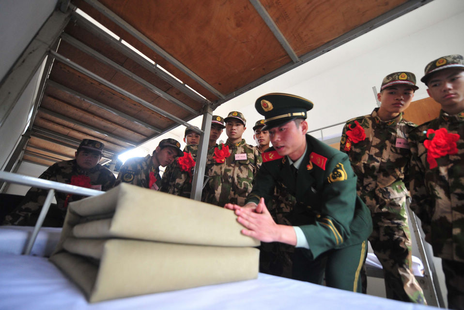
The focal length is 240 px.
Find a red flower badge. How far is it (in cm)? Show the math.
Location: (440, 145)
Edge pixels: (427, 162), (449, 133)
Apparent span = √((449 - 427)² + (162 - 133)²) = 36 px
Physical span ≈ 17.8 cm
Depth = focal length × physical span / apparent span = 240 × 17.8 / 36 = 118.7 cm
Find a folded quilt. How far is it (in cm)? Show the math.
Location: (151, 244)
Edge pixels: (58, 243), (257, 244)
Apparent span = √((257 - 58)² + (244 - 243)²) = 199 px
Physical span ≈ 43.7 cm
Depth = focal length × physical span / apparent span = 240 × 43.7 / 199 = 52.7 cm
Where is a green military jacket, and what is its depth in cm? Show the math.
Location: (316, 197)
Edge pixels: (265, 152), (365, 239)
Apparent span = √((365 - 265)² + (239 - 152)²) = 133 px
Physical span ≈ 53.9 cm
Depth = focal length × physical span / apparent span = 240 × 53.9 / 133 = 97.3 cm
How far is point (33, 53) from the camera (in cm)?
94.1
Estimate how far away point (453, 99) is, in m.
1.188
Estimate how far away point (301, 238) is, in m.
0.747
